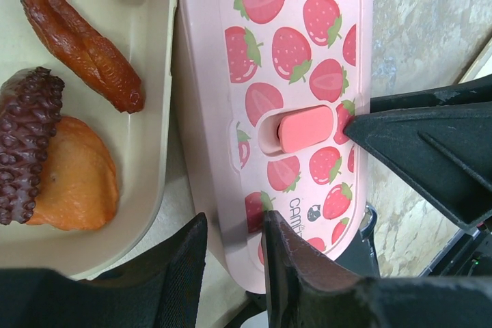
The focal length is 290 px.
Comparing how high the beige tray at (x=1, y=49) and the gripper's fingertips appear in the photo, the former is higher.
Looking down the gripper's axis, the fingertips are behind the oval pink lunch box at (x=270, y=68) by 0.036 m.
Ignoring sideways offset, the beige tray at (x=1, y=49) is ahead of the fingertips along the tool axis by 0.030 m.
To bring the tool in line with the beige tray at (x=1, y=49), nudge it left.
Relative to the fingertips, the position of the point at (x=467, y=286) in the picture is lower.
